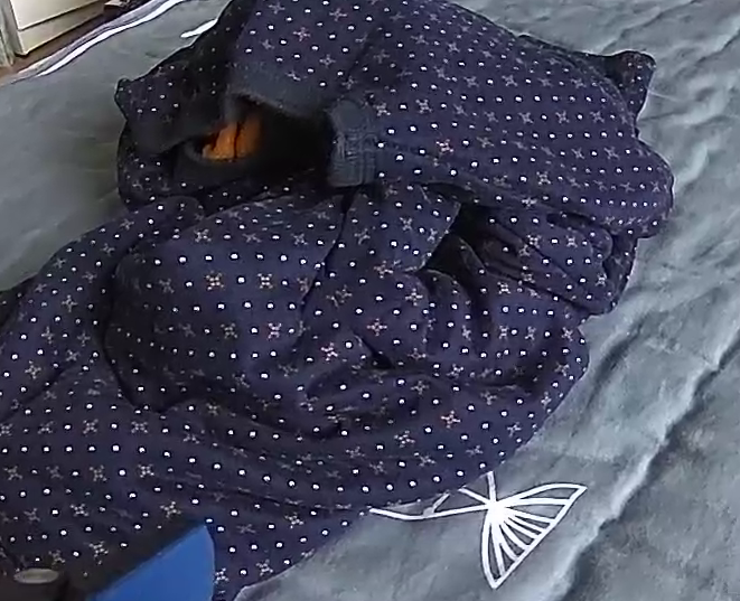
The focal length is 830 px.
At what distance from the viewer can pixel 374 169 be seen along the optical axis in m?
0.283

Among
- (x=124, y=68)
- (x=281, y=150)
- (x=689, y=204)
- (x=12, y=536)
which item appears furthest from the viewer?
(x=124, y=68)

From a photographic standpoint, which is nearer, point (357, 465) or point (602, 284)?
point (357, 465)

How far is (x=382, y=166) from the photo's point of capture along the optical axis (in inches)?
11.12

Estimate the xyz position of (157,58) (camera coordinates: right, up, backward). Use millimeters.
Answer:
(-174, 193, -636)

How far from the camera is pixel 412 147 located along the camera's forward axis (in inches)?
11.08

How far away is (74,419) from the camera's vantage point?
0.255 metres

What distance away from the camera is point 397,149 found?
0.921 feet

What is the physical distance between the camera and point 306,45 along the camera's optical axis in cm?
31.9

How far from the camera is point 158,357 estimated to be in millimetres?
257

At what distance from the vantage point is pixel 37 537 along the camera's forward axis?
0.244 metres

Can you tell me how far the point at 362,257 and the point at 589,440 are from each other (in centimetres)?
11.0

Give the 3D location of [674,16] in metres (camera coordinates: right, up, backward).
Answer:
(0.238, 0.232, -0.608)

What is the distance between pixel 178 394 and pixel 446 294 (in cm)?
9.4

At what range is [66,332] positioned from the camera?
0.882ft

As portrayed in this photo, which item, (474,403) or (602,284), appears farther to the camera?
(602,284)

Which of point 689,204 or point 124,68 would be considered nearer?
point 689,204

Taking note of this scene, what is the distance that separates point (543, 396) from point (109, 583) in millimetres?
203

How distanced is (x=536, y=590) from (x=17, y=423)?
0.178m

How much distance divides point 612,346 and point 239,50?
0.194m

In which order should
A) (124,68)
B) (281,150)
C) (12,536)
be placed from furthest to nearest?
(124,68) > (281,150) > (12,536)

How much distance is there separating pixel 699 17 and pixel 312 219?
0.475 m

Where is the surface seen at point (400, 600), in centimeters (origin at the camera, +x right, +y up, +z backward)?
(0.8, -9.7, -25.6)
